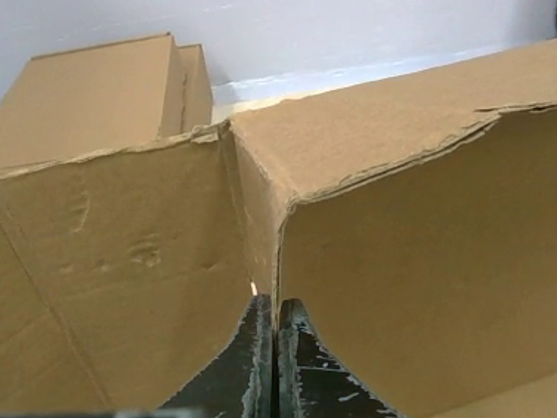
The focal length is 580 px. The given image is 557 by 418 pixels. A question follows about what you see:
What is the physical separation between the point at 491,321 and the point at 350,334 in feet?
0.235

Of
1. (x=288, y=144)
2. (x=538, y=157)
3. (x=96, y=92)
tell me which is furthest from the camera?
(x=96, y=92)

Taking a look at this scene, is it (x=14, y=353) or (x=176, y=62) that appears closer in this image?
(x=14, y=353)

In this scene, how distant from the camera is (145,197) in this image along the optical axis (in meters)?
0.165

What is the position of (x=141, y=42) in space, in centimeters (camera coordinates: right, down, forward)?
(-12.2, -14.7, 51.8)

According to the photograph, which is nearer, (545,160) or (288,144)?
(288,144)

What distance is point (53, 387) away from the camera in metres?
0.191

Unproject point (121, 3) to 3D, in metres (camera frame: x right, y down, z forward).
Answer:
(-0.153, -0.200, 0.573)

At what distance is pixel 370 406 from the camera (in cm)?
8.1

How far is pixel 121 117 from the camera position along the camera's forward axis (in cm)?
40.6

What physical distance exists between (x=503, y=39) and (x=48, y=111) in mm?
475

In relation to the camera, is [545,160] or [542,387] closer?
[545,160]

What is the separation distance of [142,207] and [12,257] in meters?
0.039

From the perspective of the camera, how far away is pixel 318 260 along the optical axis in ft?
0.634

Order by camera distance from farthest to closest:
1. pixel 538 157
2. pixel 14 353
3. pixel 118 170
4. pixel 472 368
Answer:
pixel 472 368
pixel 538 157
pixel 14 353
pixel 118 170

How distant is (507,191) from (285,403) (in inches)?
6.25

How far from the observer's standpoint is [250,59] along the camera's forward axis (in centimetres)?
62.2

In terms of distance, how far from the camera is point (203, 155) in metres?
0.162

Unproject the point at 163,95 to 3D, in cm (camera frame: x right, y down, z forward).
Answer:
(-8.4, -8.2, 42.5)

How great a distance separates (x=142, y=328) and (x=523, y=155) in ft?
0.484

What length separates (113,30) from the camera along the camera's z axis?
588 mm

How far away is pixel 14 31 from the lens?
22.70 inches

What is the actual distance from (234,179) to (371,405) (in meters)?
0.094
